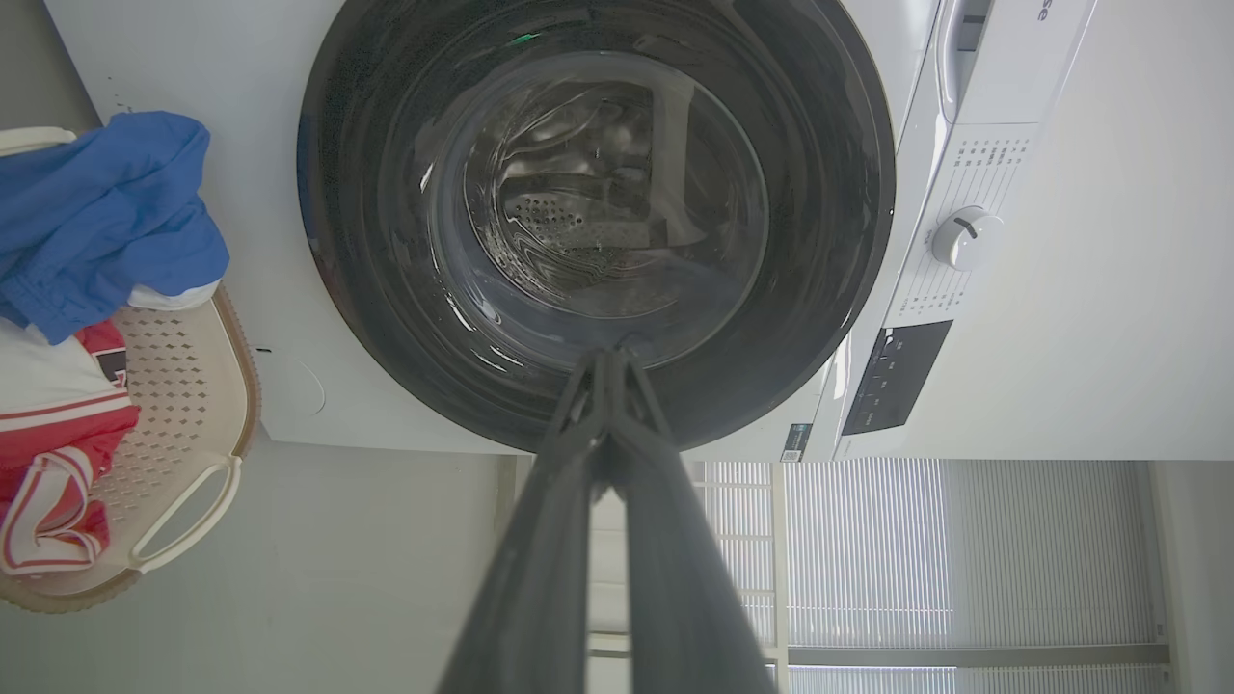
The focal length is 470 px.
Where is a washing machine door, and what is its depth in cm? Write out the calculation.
Pixel: (839, 193)
Edges: (306, 226), (890, 226)
Apparent size = 890 - 306 = 584 px
True size ≈ 49.6 cm
Distance from the camera = focal length × true size / apparent size = 470 × 49.6 / 584 = 39.9 cm
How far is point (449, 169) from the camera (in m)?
0.43
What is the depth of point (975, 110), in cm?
37.6
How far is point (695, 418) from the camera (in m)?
0.50
